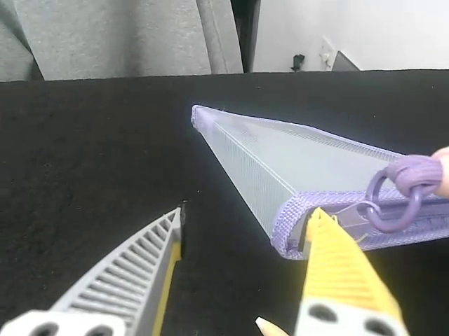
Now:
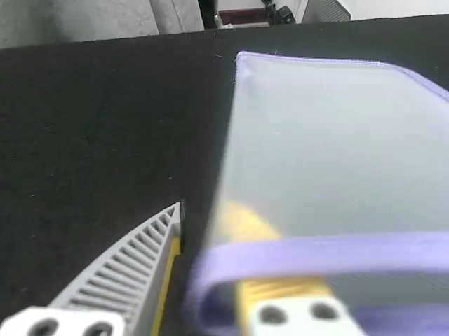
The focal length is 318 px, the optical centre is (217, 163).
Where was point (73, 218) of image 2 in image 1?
[169, 168]
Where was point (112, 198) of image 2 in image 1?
[192, 160]
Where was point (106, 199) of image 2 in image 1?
[188, 160]
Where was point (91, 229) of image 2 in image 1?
[180, 174]
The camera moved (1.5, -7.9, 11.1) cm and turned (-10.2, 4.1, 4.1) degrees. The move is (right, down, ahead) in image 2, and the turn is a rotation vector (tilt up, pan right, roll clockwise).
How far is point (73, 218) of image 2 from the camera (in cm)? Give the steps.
Match in image 1: (169, 168)
Lens distortion: small
Without the rotation = (169, 168) rotated by (10.2, -4.1, -4.1) degrees = (143, 115)
Disparity in y = 115 - 218 = -103 px
Pixels from centre = 115 - 163 = -48 px
Depth = (focal length * move down - pixels from centre * move ahead) / disparity = (318 * (-7.9) - (-48) * 11.1) / (-103) = (-2512.2 - (-532.8)) / (-103) = -1979.4 / (-103) = 19.2 cm
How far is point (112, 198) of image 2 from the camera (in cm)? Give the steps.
Match in image 1: (192, 160)
Lens distortion: small
Without the rotation = (192, 160) rotated by (10.2, -4.1, -4.1) degrees = (166, 105)
Disparity in y = 105 - 198 = -93 px
Pixels from centre = 105 - 163 = -58 px
Depth = (focal length * move down - pixels from centre * move ahead) / disparity = (318 * (-7.9) - (-58) * 11.1) / (-93) = (-2512.2 - (-643.8)) / (-93) = -1868.4 / (-93) = 20.1 cm
